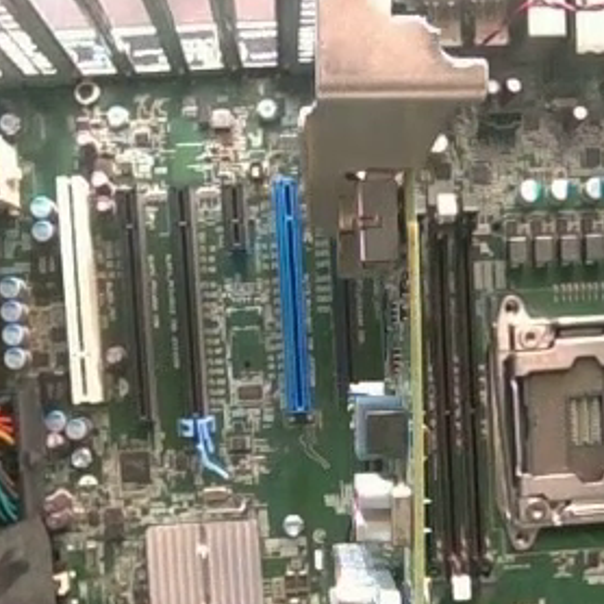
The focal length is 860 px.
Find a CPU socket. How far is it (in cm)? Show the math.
Location: (581, 383)
Endpoints: (578, 318), (591, 524)
Size in pixels = sqrt((591 - 578)^2 + (524 - 318)^2) = 206 px
Actual size ≈ 8.4 cm
Depth = focal length * actual size / size in pixels = 860 * 8.4 / 206 = 35.1 cm
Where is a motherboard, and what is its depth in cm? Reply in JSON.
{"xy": [218, 372], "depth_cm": 34.0}
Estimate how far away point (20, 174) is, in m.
0.329
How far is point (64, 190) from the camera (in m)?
0.322
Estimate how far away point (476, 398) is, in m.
0.343
